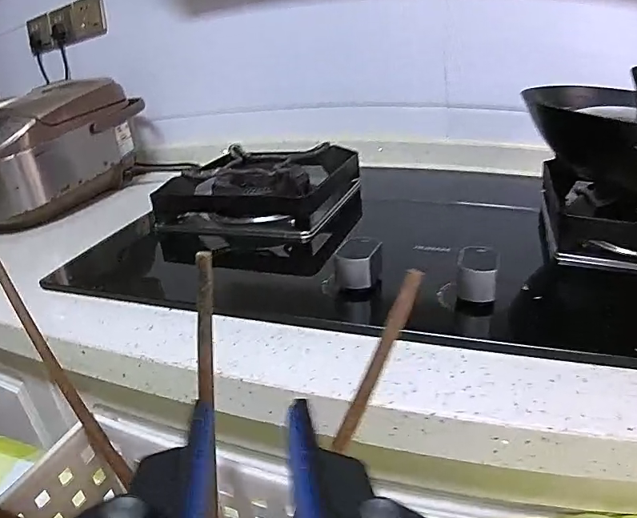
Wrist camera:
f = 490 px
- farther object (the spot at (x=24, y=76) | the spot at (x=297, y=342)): spot at (x=24, y=76)
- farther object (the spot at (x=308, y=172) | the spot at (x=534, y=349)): spot at (x=308, y=172)
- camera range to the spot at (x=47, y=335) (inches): 15.9
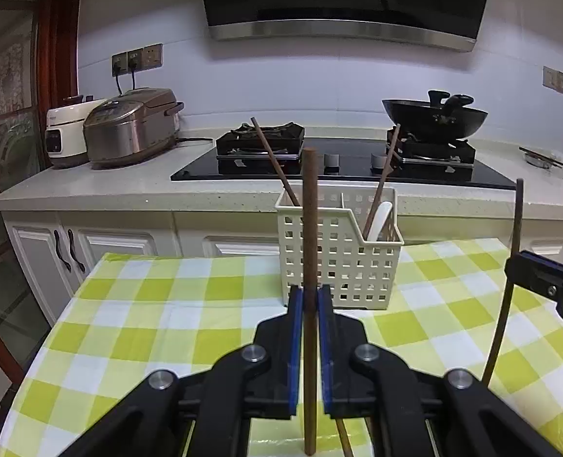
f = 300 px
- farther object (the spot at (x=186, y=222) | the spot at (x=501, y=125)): spot at (x=501, y=125)
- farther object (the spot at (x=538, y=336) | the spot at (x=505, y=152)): spot at (x=505, y=152)
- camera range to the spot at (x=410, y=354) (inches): 11.9
